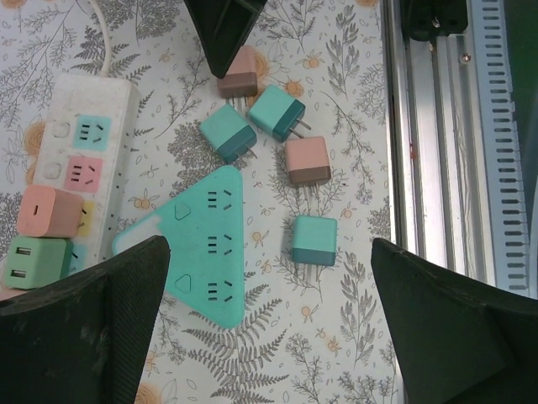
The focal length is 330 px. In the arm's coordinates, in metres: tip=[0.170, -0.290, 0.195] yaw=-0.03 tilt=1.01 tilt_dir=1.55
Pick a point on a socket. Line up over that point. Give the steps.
Socket: pixel (200, 223)
Spot straight below the gripper: (273, 246)
Gap right in the picture ≈ -0.067 m
Gap up in the picture ≈ 0.021 m
Picture right, in the arm's axes = (cos(yaw), sin(yaw)) = (cos(-0.03), sin(-0.03)) = (1.000, -0.030)
Picture up, in the arm's axes = (-sin(yaw), cos(yaw)) = (0.030, 1.000)
Move = gap right × picture right + gap up × picture up = -0.067 × (1.000, -0.030) + 0.021 × (0.030, 1.000) = (-0.066, 0.023) m
Goal = tip + move = (0.170, -0.290) + (-0.066, 0.023) = (0.104, -0.267) m
Length of the move = √((-0.066)² + 0.023²) = 0.070 m
Lined up to begin with (within 0.02 m)? 0.070 ≥ 0.02, so no
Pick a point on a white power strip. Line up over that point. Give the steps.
White power strip: pixel (92, 113)
Spot straight below the gripper: (273, 246)
Gap right in the picture ≈ -0.178 m
Gap up in the picture ≈ 0.131 m
Picture right, in the arm's axes = (cos(yaw), sin(yaw)) = (cos(-0.03), sin(-0.03)) = (1.000, -0.030)
Picture up, in the arm's axes = (-sin(yaw), cos(yaw)) = (0.030, 1.000)
Move = gap right × picture right + gap up × picture up = -0.178 × (1.000, -0.030) + 0.131 × (0.030, 1.000) = (-0.174, 0.136) m
Goal = tip + move = (0.170, -0.290) + (-0.174, 0.136) = (-0.004, -0.154) m
Length of the move = √((-0.174)² + 0.136²) = 0.221 m
Lined up to begin with (within 0.02 m)? 0.221 ≥ 0.02, so no
